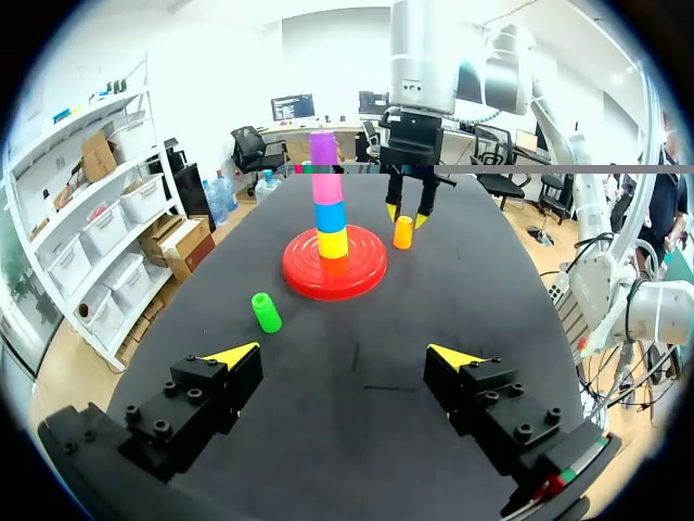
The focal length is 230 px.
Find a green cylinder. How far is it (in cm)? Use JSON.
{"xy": [268, 317], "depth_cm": 26.7}
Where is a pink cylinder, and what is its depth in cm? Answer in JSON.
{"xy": [326, 183], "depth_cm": 28.0}
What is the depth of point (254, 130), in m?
2.18
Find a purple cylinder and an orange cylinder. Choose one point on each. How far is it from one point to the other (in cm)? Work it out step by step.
Purple cylinder: at (323, 143), depth ≈ 24.1 cm
Orange cylinder: at (403, 225), depth ≈ 40.1 cm
Gap in the image plane ≈ 14.3 cm
Depth gap = 40.1 − 24.1 = 16.0 cm
Distance = √(gap in the image plane² + depth gap²) = √(14.3² + 16.0²) = 21.5 cm
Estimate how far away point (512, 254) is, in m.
0.41
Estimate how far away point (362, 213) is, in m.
0.55
